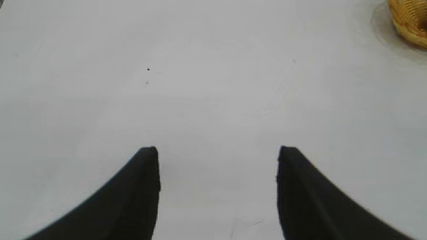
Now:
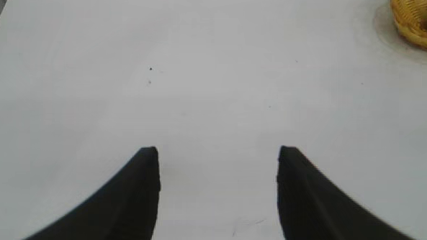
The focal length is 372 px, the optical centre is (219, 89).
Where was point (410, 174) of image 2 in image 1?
[409, 174]
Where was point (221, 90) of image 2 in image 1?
[220, 90]
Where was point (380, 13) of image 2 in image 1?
[378, 12]
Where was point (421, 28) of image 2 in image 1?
[419, 27]
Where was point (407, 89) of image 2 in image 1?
[405, 88]
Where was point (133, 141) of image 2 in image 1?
[132, 141]
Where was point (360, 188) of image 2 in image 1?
[359, 188]
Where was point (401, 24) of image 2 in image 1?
[399, 23]
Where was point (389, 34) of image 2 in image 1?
[388, 34]
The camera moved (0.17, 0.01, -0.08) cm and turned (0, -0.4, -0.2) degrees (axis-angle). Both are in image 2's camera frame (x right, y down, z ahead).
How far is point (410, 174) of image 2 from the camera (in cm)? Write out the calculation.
Match in image 1: (409, 174)
Lens distortion: small
Corrected for the turn = (409, 174) rotated by (0, 0.4, 0.2) degrees = (412, 175)
Parallax in x = 412 - 410 = 2 px, too small to triangulate
Depth by eye ~ 35.6 cm
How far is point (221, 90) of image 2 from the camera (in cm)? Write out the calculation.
Match in image 1: (220, 90)
Lens distortion: small
Corrected for the turn = (220, 90) rotated by (0, 0.4, 0.2) degrees = (223, 90)
Parallax in x = 223 - 221 = 2 px, too small to triangulate
Depth by eye ~ 40.9 cm
